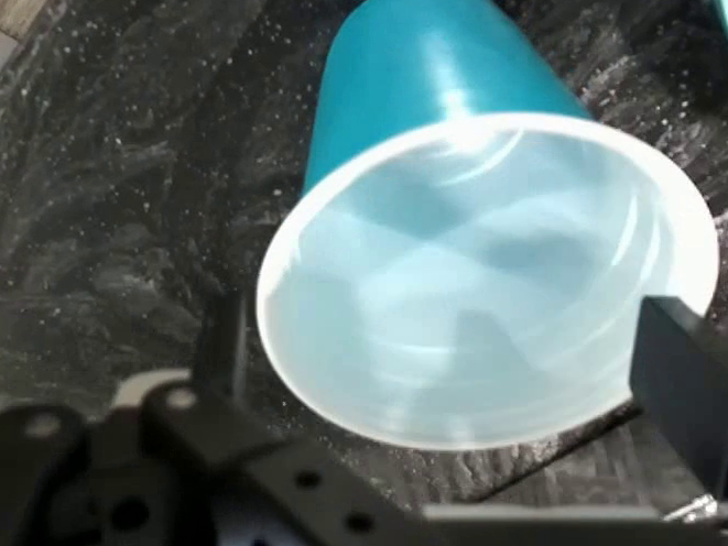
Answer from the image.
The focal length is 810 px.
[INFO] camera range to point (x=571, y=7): 25.6 centimeters
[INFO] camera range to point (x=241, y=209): 29.9 centimeters
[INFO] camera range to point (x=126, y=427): 11.6 centimeters
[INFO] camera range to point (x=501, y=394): 22.7 centimeters
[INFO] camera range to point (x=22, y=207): 29.0 centimeters
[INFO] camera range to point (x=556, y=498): 40.9 centimeters
